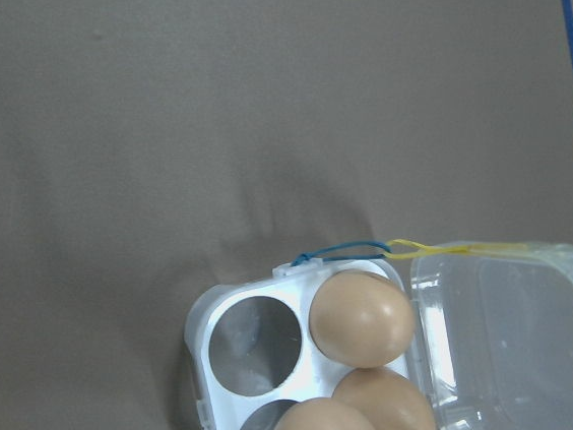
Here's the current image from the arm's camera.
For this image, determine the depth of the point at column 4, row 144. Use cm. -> Approx. 19.3 centimeters.
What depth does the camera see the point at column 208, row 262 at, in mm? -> Approx. 224 millimeters.
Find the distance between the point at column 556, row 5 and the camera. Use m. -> Approx. 0.327 meters.
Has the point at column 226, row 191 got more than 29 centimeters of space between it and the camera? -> No.
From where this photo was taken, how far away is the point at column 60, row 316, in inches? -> Approx. 7.8 inches.
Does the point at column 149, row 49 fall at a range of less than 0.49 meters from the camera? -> Yes.
